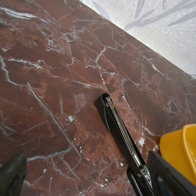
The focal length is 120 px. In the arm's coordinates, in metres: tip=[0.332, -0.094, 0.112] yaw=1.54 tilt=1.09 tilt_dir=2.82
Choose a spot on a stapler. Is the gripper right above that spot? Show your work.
Stapler: pixel (116, 119)
Going straight down, the gripper lands at: (50, 164)
Gap right in the image ≈ 0.107 m
Gap up in the image ≈ 0.066 m
Image right, in the arm's axes = (cos(yaw), sin(yaw)) = (cos(1.54), sin(1.54)) = (0.031, 1.000)
Image up, in the arm's axes = (-sin(yaw), cos(yaw)) = (-1.000, 0.031)
Move = gap right × image right + gap up × image up = 0.107 × (0.031, 1.000) + 0.066 × (-1.000, 0.031) = (-0.063, 0.109) m
Target = tip + move = (0.332, -0.094) + (-0.063, 0.109) = (0.269, 0.015) m
Distance to move = √((-0.063)² + 0.109²) = 0.126 m
Lined up (within 0.02 m)? 0.126 ≥ 0.02, so no
